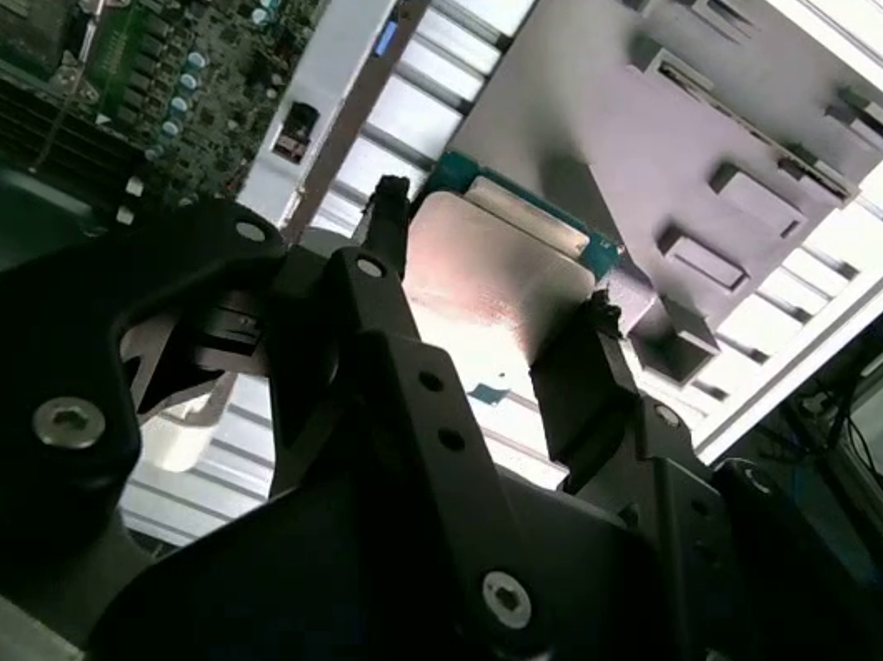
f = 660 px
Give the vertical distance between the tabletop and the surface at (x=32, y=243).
7.4 cm.
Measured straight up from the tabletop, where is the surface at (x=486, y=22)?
0.0 cm.
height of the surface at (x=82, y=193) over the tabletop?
2.2 cm.
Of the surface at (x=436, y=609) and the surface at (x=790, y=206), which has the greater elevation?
The surface at (x=436, y=609).
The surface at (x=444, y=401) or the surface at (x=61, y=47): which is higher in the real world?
The surface at (x=444, y=401).
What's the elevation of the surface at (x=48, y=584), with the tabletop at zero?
33.9 cm.
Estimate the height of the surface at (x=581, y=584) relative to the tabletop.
32.8 cm.
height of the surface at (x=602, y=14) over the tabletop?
0.0 cm.
